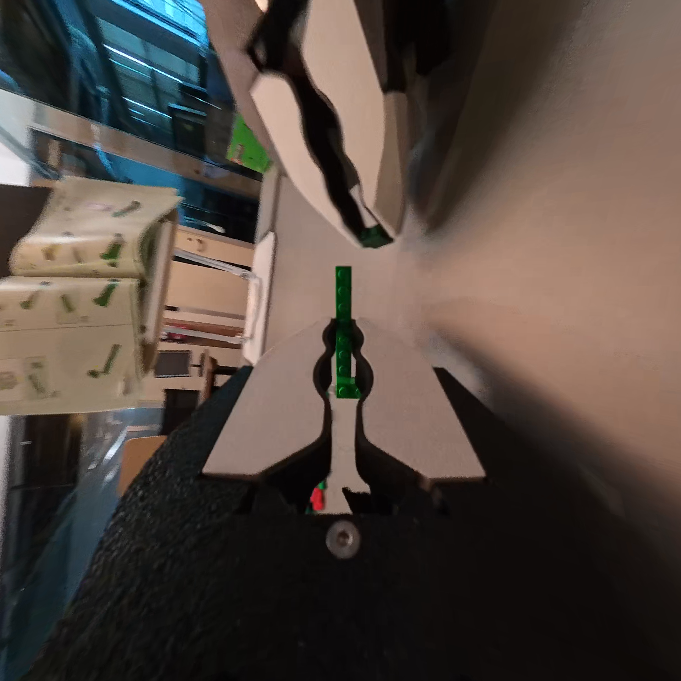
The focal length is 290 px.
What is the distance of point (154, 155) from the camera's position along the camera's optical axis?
10.355ft

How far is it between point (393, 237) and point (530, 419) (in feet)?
0.32

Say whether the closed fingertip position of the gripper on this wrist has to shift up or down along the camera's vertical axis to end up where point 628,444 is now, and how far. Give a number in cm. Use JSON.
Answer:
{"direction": "down", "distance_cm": 3.6}

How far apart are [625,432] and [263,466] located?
0.301 ft

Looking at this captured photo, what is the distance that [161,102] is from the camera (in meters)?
4.47

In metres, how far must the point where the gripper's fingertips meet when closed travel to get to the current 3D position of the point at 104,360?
0.40

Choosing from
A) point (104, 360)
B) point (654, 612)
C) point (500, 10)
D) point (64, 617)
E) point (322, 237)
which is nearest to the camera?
point (64, 617)

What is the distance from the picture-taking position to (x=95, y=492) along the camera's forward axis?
3425 millimetres

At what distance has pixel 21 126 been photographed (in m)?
2.64

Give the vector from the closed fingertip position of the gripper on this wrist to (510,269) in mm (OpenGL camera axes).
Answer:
(63, 18, 37)

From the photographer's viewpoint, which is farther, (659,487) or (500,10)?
(500,10)

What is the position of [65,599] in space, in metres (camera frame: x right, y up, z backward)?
(-3.282, -3.099, -3.413)

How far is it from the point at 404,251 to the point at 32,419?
14.952ft

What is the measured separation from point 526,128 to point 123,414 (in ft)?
14.41

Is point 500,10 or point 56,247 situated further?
point 56,247

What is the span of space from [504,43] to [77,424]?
4.54 metres

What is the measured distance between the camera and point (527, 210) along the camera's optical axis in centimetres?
10.3

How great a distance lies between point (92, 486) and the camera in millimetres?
3409

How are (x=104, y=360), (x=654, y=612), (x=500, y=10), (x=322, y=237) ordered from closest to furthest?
(x=654, y=612), (x=500, y=10), (x=322, y=237), (x=104, y=360)

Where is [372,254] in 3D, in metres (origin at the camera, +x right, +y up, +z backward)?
(0.022, 0.058, -0.194)

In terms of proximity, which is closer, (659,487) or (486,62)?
(659,487)

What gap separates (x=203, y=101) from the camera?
4.23 meters

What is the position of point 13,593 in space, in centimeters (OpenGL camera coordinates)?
(-363.4, -280.6, -317.3)

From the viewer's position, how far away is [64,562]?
11.047ft

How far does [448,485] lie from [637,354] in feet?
0.20

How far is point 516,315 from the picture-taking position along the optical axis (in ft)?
0.34

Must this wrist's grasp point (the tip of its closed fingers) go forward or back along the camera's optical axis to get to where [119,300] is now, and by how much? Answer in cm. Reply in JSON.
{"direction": "forward", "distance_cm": 24.4}
